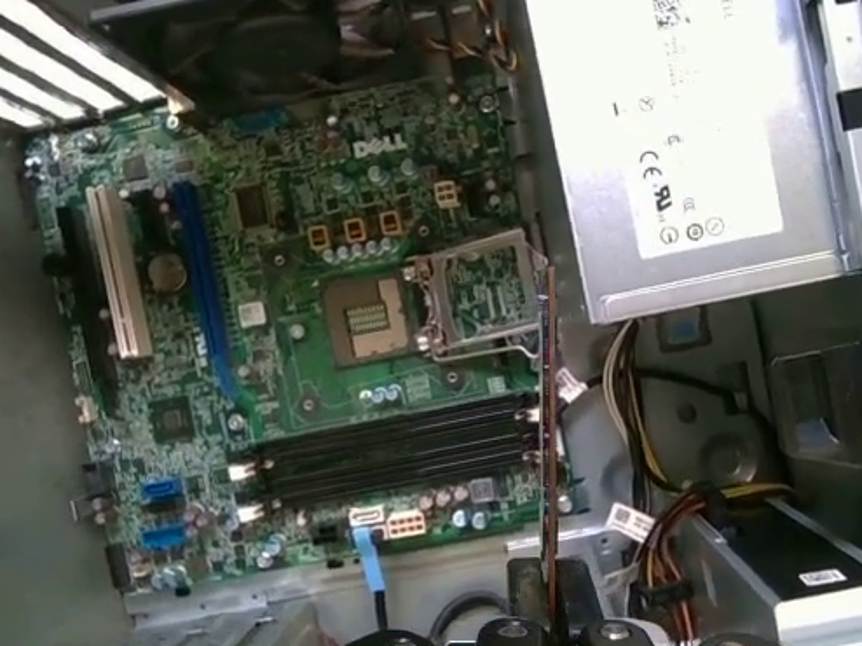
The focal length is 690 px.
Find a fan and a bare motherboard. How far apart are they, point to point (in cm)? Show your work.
Fan: pixel (276, 25), depth ≈ 23.3 cm
Bare motherboard: pixel (295, 287), depth ≈ 34.9 cm
Gap in the image plane ≈ 8.0 cm
Depth gap = 34.9 − 23.3 = 11.6 cm
Distance = √(gap in the image plane² + depth gap²) = √(8.0² + 11.6²) = 14.1 cm
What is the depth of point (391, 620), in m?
0.369
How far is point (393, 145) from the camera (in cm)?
34.5
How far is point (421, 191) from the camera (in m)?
0.345
